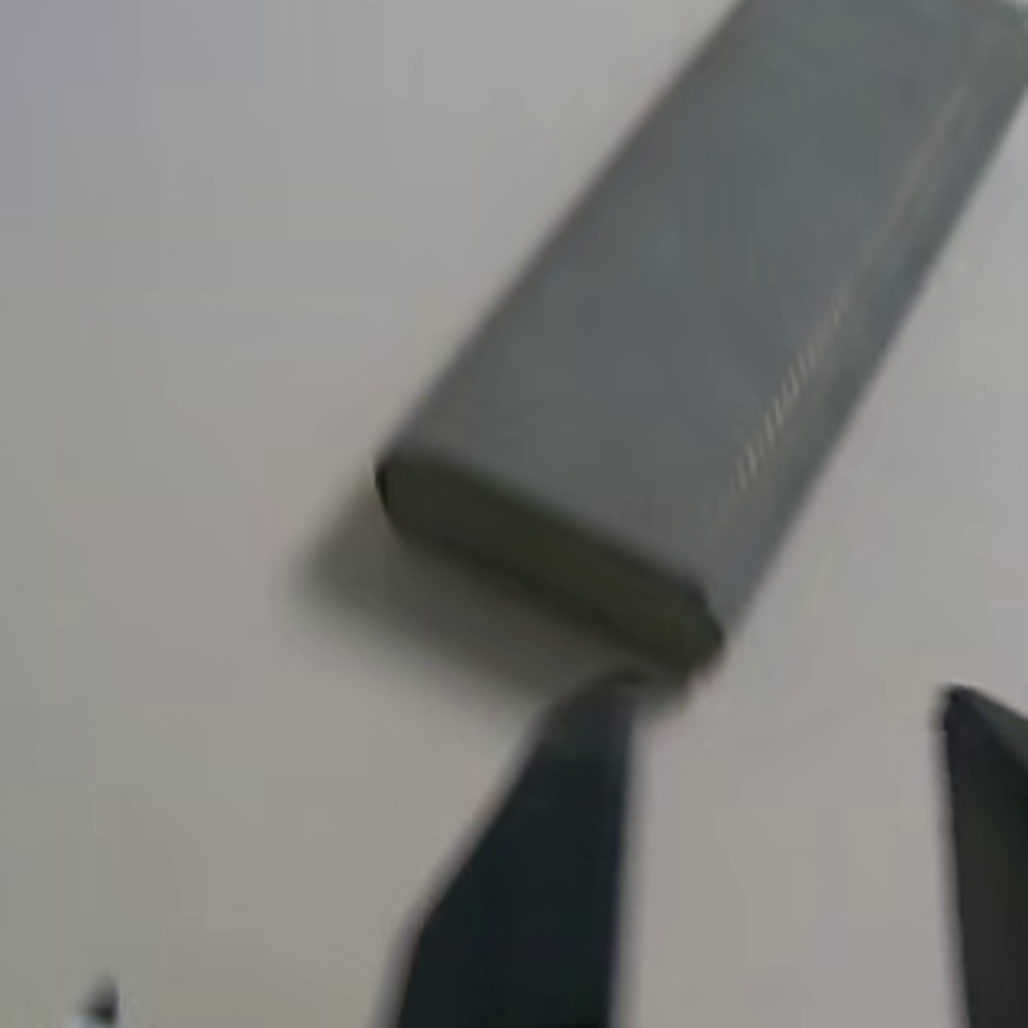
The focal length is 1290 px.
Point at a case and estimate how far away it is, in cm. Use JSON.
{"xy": [712, 286], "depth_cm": 20.6}
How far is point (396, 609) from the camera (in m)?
0.20
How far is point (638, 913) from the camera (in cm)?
18.9
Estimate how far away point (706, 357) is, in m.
0.20
